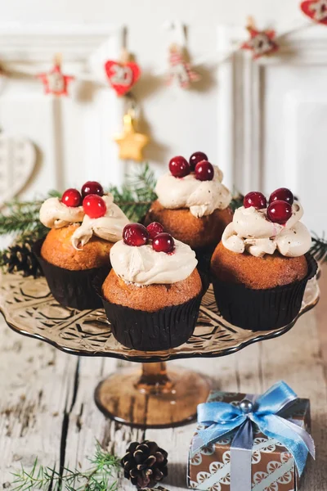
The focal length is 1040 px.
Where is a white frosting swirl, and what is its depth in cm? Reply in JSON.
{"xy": [266, 233], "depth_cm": 69.2}
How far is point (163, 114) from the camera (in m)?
1.180
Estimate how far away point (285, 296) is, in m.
0.710
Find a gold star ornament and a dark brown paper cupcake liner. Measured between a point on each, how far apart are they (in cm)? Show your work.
Gold star ornament: at (131, 141), depth ≈ 115.7 cm
Dark brown paper cupcake liner: at (152, 323), depth ≈ 68.9 cm
Gap across the image ≈ 17.0 cm
Depth gap = 115.7 − 68.9 = 46.8 cm
Total distance = √(gap across the image² + depth gap²) = √(17.0² + 46.8²) = 49.8 cm
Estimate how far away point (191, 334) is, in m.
0.712
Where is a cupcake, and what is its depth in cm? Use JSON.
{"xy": [263, 263], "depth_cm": 70.2}
